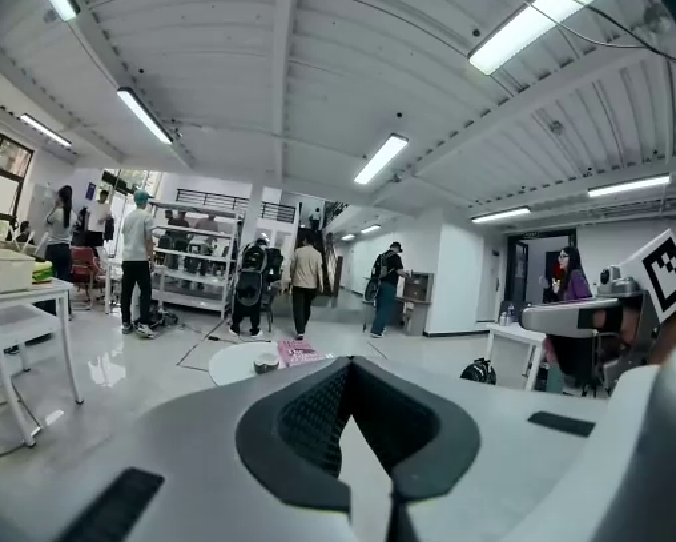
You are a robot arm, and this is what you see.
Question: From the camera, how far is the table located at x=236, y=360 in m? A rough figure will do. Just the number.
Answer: 0.8

